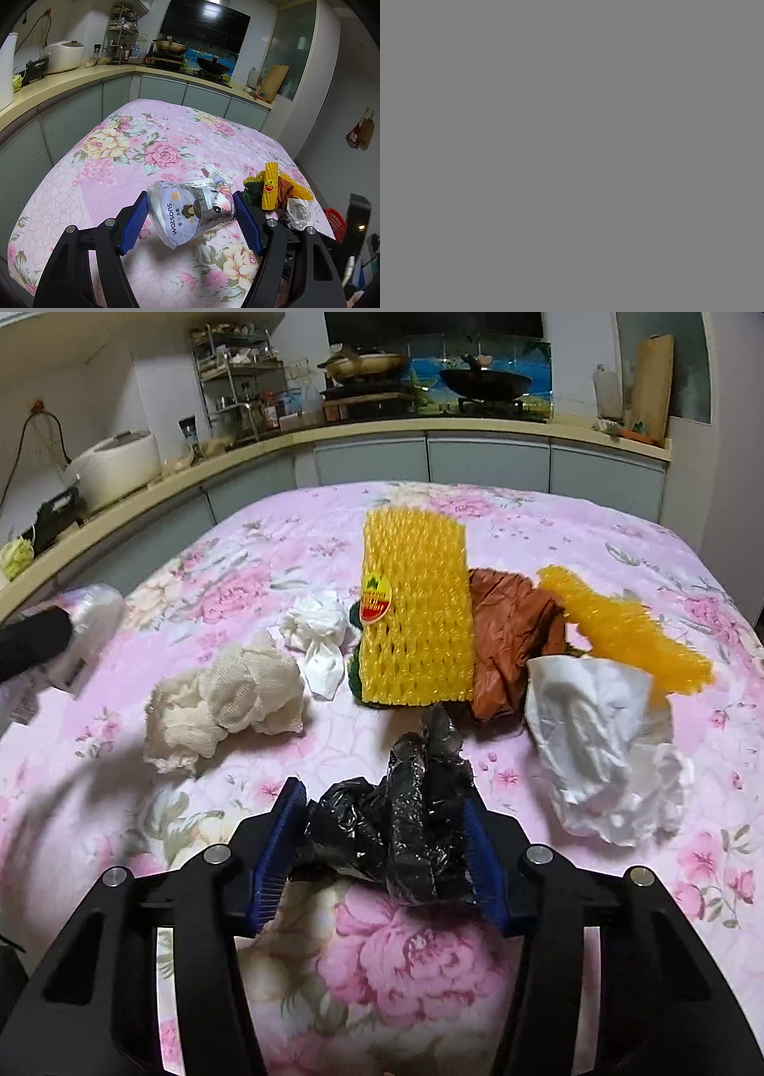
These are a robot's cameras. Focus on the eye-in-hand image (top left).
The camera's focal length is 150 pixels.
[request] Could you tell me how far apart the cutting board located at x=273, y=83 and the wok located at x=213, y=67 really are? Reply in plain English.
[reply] Looks like 22.1 inches.
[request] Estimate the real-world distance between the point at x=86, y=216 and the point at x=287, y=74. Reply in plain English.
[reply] Roughly 56.9 inches.
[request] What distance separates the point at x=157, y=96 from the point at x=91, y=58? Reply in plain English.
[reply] Roughly 25.3 inches.
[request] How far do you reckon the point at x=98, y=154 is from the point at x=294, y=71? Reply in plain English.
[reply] Somewhere around 52.5 inches.
